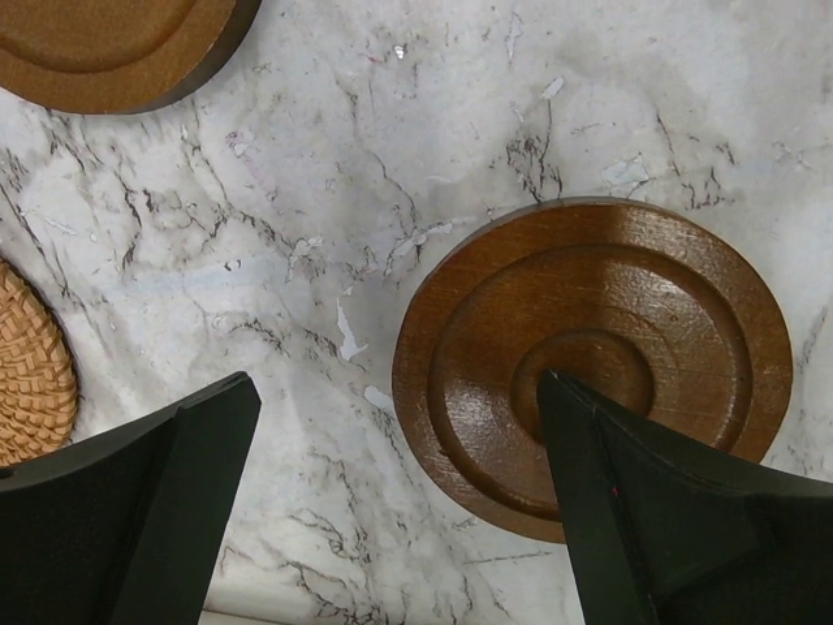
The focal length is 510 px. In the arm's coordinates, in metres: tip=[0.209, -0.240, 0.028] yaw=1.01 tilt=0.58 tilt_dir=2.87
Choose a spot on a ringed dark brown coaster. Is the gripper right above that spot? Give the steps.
Ringed dark brown coaster: at (614, 293)
Going straight down, the gripper lands at: (399, 376)
Error right in the image: about 0.059 m
Error up in the image: about 0.028 m
Image right, in the arm's axes = (cos(yaw), sin(yaw)) = (cos(1.01), sin(1.01)) = (0.532, 0.847)
Image up, in the arm's axes = (-sin(yaw), cos(yaw)) = (-0.847, 0.532)
Move = error right * image right + error up * image up = 0.059 * (0.532, 0.847) + 0.028 * (-0.847, 0.532) = (0.008, 0.065) m
Target = tip + move = (0.209, -0.240) + (0.008, 0.065) = (0.217, -0.175) m
Length of the move = sqrt(0.008^2 + 0.065^2) = 0.065 m
Lined up (within 0.02 m)? 0.065 >= 0.02, so no
